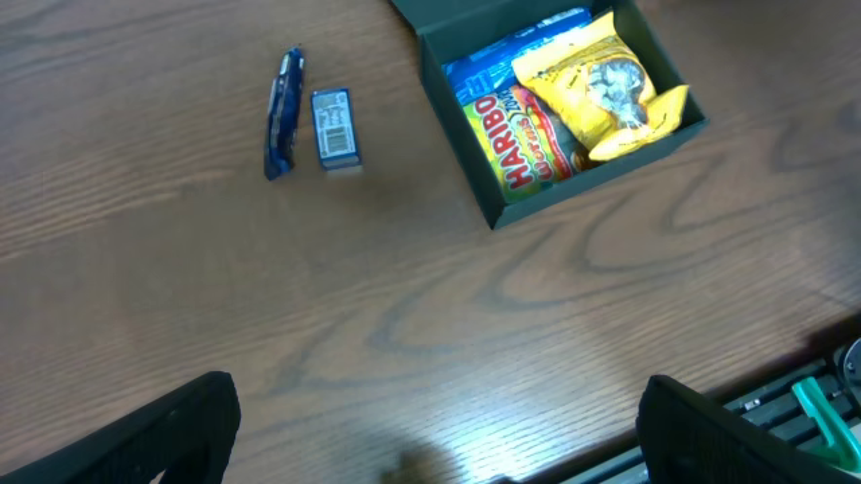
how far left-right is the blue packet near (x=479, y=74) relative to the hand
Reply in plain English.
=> Relative to the jaws, the side-to-side position of the blue packet near (x=479, y=74) is 4.5 centimetres to the right.
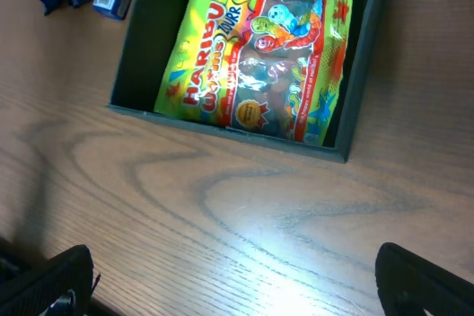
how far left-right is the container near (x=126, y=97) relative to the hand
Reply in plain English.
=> Relative to the jaws, the side-to-side position of the container near (x=126, y=97) is 9.8 centimetres to the left.
